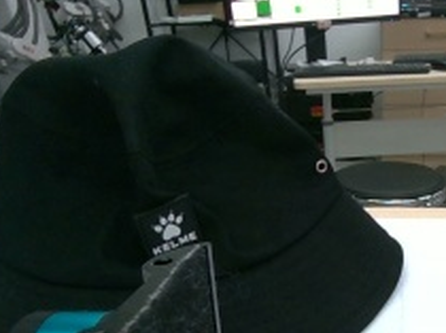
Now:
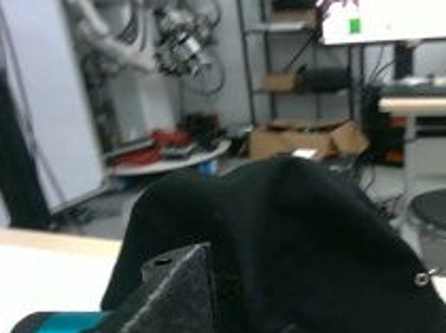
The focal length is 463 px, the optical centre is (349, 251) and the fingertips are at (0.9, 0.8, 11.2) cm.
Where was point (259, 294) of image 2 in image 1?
[145, 158]
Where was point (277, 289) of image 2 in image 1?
[170, 173]
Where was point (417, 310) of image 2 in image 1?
[318, 196]
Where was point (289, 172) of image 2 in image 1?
[174, 50]
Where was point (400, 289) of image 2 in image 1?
[300, 176]
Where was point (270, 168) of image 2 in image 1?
[153, 45]
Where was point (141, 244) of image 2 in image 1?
[15, 138]
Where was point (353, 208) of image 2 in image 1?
[244, 89]
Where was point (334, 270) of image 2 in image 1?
[230, 156]
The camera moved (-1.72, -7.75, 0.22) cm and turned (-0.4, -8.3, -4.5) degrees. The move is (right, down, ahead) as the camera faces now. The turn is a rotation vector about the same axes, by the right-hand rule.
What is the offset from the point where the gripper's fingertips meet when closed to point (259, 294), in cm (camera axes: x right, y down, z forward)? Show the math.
In image 1: (145, 158)
Lens distortion: small
Corrected for the turn = (145, 158) rotated by (0.4, 8.3, 4.5) degrees = (228, 147)
Parallax in y = 147 − 294 = -147 px
Pixels from centre = 147 − 251 = -104 px
Depth = (focal length × move down − pixels from centre × move ahead) / parallax = (463 × (-7.75) − (-104) × 0.22) / (-147) = (-3588.25 − (-22.88)) / (-147) = -3565.37 / (-147) = 24.3 cm
Right of the camera = (x − centre x) × depth / focal length = (259 − 349) × 24.3 / 463 = -4.7 cm
Down from the camera = (y − centre y) × depth / focal length = (294 − 251) × 24.3 / 463 = 2.3 cm
Offset = (right, down, depth) − fingertips = (-4.7, 2.3, 24.3) − (0.9, 0.8, 11.2) = (-5.6, 1.5, 13.1) cm
Between the fingers? no
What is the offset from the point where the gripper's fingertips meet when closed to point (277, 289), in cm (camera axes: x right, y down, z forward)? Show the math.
In image 1: (170, 173)
Lens distortion: small
Corrected for the turn = (170, 173) rotated by (0.4, 8.3, 4.5) degrees = (250, 162)
Parallax in y = 162 − 289 = -127 px
Pixels from centre = 162 − 251 = -89 px
Depth = (focal length × move down − pixels from centre × move ahead) / parallax = (463 × (-7.75) − (-89) × 0.22) / (-127) = (-3588.25 − (-19.58)) / (-127) = -3568.67 / (-127) = 28.1 cm
Right of the camera = (x − centre x) × depth / focal length = (277 − 349) × 28.1 / 463 = -4.4 cm
Down from the camera = (y − centre y) × depth / focal length = (289 − 251) × 28.1 / 463 = 2.3 cm
Offset = (right, down, depth) − fingertips = (-4.4, 2.3, 28.1) − (0.9, 0.8, 11.2) = (-5.3, 1.5, 16.9) cm
Between the fingers? no
